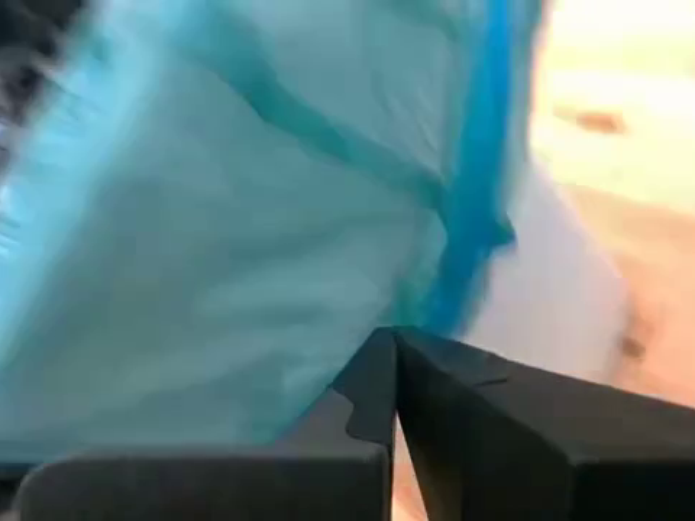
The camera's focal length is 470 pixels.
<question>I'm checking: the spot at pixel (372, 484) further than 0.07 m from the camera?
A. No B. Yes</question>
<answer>A</answer>
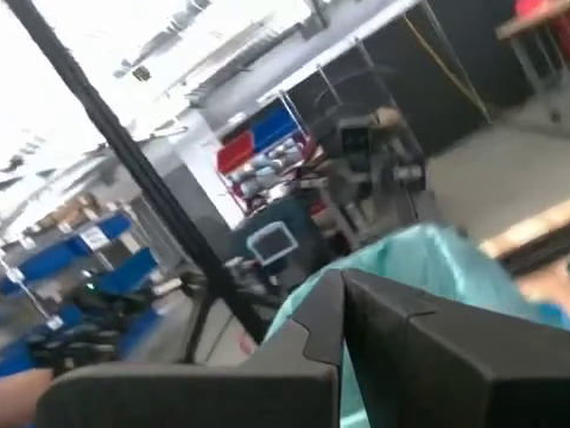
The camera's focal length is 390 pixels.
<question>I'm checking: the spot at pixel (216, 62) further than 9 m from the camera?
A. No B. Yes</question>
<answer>A</answer>
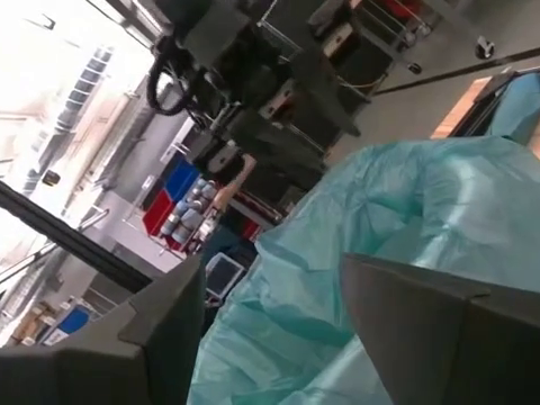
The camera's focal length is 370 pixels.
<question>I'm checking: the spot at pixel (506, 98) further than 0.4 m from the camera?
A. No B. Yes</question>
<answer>B</answer>
